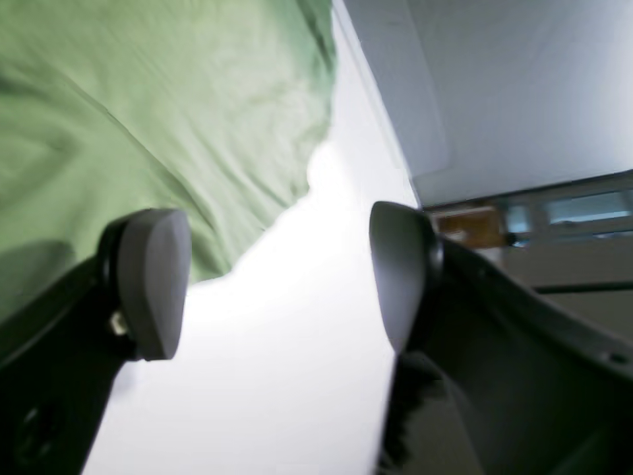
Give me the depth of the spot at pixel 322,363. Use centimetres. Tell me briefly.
44.9 centimeters or so.
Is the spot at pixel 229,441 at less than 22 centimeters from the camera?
No.
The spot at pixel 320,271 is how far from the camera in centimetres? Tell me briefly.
Somewhere near 46.1 centimeters.
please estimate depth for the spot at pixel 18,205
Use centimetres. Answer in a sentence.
I'd estimate 17.6 centimeters.
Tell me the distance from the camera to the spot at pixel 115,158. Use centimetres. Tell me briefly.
Estimated at 23.1 centimeters.
